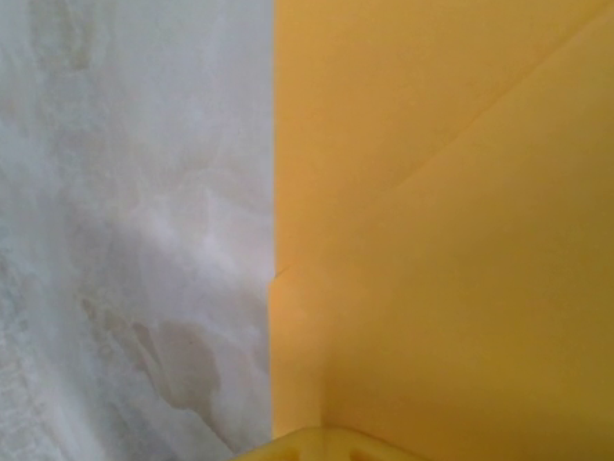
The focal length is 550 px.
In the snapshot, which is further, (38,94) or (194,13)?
(38,94)

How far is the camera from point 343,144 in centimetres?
7.6

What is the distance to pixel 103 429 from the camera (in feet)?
0.619

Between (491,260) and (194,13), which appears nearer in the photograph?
(491,260)

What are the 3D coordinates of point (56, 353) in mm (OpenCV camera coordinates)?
(-95, 47, 208)

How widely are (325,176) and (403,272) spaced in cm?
1.8

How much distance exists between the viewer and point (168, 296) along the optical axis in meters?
0.127

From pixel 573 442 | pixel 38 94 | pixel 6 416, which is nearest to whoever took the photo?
pixel 573 442

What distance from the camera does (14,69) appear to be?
16.7 centimetres

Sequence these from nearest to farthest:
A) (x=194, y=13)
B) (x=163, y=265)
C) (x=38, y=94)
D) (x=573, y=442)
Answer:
(x=573, y=442) < (x=194, y=13) < (x=163, y=265) < (x=38, y=94)

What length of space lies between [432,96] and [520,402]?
0.127ft

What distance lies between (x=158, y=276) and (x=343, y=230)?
0.064 meters

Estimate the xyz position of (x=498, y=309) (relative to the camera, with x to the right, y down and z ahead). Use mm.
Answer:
(23, 9, 64)

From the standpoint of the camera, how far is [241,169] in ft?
0.312

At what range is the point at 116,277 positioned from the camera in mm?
146

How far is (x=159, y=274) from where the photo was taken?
12.7cm

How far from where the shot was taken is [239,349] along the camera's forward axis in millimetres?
109

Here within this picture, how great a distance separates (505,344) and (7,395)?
310 millimetres

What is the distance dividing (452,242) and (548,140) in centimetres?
1.7

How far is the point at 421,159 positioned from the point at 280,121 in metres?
0.027

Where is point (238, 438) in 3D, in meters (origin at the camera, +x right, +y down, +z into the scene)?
(-0.015, 0.046, 0.118)

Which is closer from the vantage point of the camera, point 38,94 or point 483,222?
point 483,222

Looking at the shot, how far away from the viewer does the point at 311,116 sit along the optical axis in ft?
0.260
